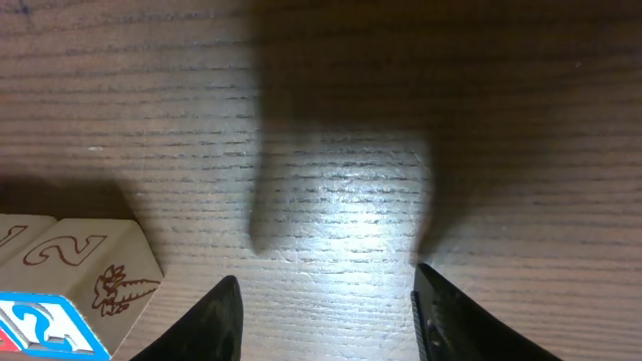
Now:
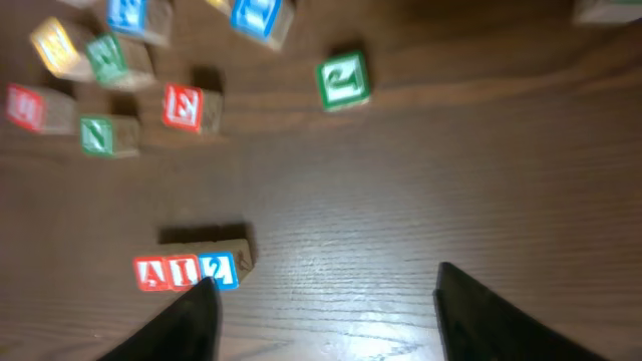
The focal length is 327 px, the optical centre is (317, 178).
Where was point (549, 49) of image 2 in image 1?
out of view
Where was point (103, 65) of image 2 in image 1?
out of view
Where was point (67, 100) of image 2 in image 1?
out of view
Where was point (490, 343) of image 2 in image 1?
on the gripper
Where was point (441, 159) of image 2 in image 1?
out of view
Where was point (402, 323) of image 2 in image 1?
out of view
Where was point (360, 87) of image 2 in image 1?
out of view
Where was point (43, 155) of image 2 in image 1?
out of view
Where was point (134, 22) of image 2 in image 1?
out of view
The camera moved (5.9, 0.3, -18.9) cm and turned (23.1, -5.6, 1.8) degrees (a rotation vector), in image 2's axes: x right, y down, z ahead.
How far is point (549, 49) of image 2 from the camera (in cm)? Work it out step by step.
Same point in image 1: out of view, so can't triangulate
Depth by eye ≈ 21.0 cm
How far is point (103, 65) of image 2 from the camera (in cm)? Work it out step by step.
Same point in image 1: out of view, so can't triangulate
Depth by eye ≈ 24.2 cm
